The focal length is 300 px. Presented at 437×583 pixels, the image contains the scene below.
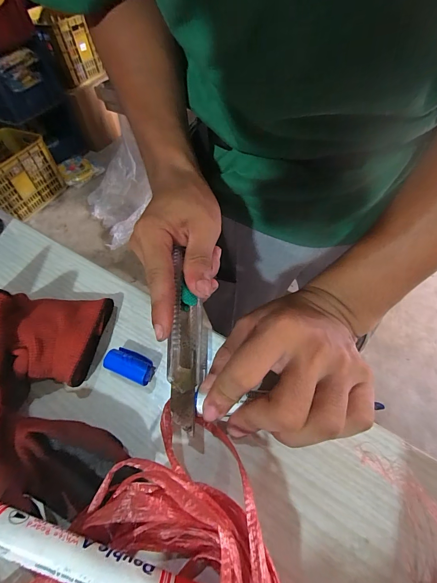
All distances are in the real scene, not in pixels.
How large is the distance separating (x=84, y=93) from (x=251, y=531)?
9.105 feet

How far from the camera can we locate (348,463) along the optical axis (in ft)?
0.601

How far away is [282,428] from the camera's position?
0.523 feet

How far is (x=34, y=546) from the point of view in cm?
13.7

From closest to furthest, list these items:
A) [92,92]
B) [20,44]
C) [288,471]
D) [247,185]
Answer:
[288,471] → [247,185] → [20,44] → [92,92]

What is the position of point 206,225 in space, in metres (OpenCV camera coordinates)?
(-0.010, -0.054, 0.247)

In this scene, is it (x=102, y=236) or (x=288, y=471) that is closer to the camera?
(x=288, y=471)

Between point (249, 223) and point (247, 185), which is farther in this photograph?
point (249, 223)

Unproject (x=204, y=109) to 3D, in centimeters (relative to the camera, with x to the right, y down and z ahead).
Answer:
(-1.5, -18.9, 31.2)

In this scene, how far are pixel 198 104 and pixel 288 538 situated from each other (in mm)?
372

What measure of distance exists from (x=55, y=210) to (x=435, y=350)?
214.3 centimetres

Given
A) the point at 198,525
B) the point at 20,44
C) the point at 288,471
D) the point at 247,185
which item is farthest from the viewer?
the point at 20,44

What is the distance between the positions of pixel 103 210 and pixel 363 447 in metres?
1.938

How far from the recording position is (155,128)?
0.280 m

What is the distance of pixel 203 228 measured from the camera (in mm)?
245

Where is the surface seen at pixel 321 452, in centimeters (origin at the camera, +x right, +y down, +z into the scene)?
(6.5, 10.1, 18.8)

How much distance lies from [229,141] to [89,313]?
215 mm

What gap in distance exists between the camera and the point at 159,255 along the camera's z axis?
0.225m

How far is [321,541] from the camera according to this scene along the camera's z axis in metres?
0.164

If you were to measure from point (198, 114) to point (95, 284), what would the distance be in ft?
0.684

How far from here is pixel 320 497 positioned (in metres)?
0.175

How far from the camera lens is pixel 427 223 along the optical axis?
0.661 feet

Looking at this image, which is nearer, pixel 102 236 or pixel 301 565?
pixel 301 565
